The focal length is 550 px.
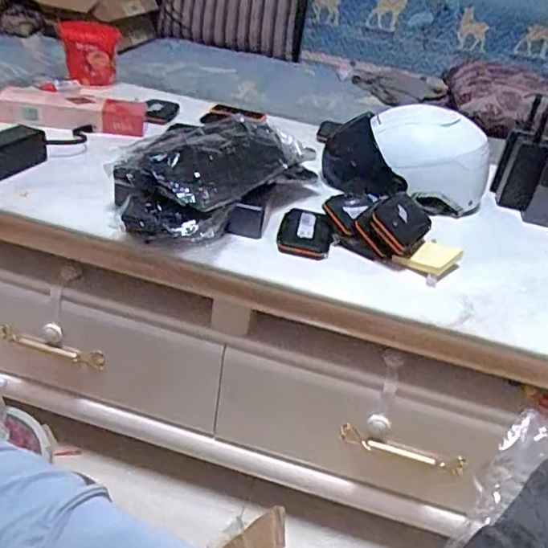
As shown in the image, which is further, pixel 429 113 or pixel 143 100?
pixel 143 100

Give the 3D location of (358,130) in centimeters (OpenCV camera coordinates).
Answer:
(17.0, -28.8, 110.3)

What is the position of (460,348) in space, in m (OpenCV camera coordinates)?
(0.256, 0.102, 0.753)

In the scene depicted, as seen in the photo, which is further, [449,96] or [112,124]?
[449,96]

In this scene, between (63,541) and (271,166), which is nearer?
(63,541)

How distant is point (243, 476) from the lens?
0.996 m

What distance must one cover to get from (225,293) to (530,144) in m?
0.695

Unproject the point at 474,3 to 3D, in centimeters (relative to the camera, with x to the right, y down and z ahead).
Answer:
(86.3, -116.4, 236.7)

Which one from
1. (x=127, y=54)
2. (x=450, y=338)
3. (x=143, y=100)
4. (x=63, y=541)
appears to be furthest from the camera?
(x=127, y=54)

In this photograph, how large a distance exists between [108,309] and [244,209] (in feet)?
0.940

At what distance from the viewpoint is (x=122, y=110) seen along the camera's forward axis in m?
1.167

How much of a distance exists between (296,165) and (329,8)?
1788 millimetres

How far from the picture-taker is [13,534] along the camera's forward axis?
11.90 inches

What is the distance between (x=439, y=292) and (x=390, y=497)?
1.231 feet

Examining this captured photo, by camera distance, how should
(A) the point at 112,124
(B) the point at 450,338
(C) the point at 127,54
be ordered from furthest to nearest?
(C) the point at 127,54, (A) the point at 112,124, (B) the point at 450,338

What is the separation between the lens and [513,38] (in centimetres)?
240.2

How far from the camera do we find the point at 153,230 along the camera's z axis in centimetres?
75.9

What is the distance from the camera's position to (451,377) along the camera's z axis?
2.609 ft

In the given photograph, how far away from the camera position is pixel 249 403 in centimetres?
92.6

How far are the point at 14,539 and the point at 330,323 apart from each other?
540 mm

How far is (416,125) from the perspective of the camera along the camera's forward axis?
1.013 meters

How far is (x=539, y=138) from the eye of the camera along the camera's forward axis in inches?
42.02

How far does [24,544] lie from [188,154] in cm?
57.9
